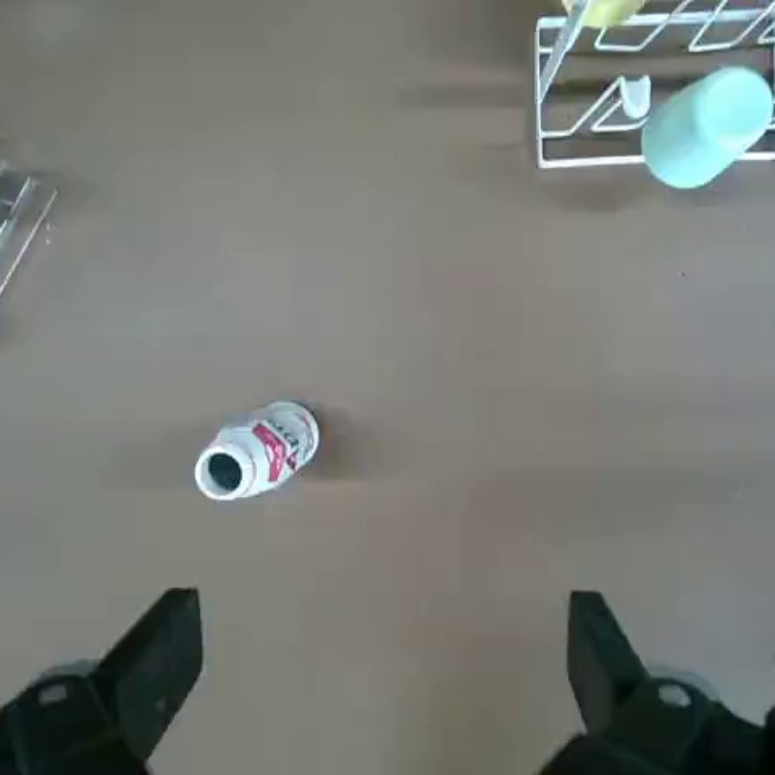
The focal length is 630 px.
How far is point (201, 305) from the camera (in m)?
0.610
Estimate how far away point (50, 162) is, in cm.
60.0
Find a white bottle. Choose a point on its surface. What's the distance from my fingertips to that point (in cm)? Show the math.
Where the fingertips would meet: pixel (389, 599), depth ≈ 15.6 cm
White bottle: pixel (260, 451), depth ≈ 45.8 cm
Ahead = object depth - fingertip depth = 45.8 - 15.6 = 30.2 cm
Right of the fingertips ≈ -11.0 cm
Down from the fingertips ≈ -1.1 cm
Distance = √(ahead² + right² + down²) = √(30.2² + (-11.0)² + (-1.1)²) = 32.2 cm
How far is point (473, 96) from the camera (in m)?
0.591
